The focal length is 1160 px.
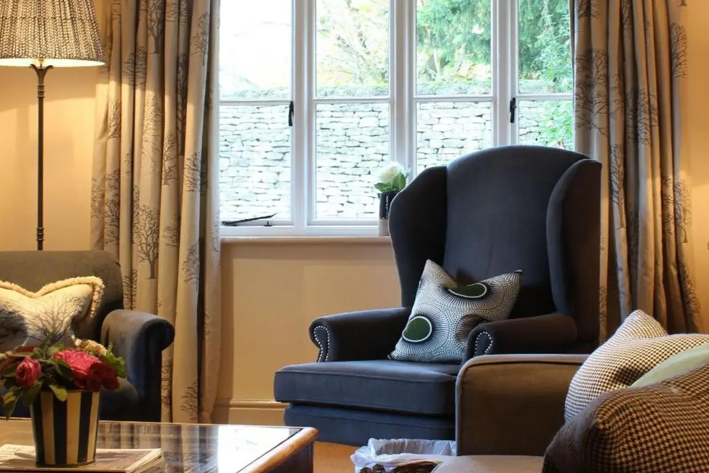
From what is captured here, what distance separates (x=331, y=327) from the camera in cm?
401

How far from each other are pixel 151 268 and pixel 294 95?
40.6 inches

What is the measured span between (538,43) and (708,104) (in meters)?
0.79

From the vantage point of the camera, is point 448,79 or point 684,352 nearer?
point 684,352

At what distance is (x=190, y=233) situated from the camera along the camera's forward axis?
16.3ft

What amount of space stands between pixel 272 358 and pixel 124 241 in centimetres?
84

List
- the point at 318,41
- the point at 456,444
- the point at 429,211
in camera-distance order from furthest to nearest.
the point at 318,41 > the point at 429,211 > the point at 456,444

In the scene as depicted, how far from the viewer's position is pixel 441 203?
4.49 m

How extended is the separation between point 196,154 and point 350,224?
0.79 metres

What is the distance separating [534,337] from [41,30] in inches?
88.7

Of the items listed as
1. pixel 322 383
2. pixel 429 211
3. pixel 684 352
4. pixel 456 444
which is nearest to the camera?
pixel 684 352

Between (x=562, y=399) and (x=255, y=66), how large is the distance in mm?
3113

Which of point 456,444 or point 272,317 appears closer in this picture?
point 456,444

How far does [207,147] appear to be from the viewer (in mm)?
5050

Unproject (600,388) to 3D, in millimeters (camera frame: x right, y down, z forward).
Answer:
(478, 295, 2261)

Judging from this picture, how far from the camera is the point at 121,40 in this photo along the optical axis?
200 inches

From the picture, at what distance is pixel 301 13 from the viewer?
5304 millimetres

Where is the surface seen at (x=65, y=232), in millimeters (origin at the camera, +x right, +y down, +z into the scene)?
(-1327, -19, 5296)

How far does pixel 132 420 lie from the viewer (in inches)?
147

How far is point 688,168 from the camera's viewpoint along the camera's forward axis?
4.76 meters

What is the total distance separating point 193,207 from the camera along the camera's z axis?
4974 millimetres

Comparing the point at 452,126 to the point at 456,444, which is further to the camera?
the point at 452,126

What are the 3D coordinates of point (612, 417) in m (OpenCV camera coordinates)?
(0.32, 0.22, 1.43)
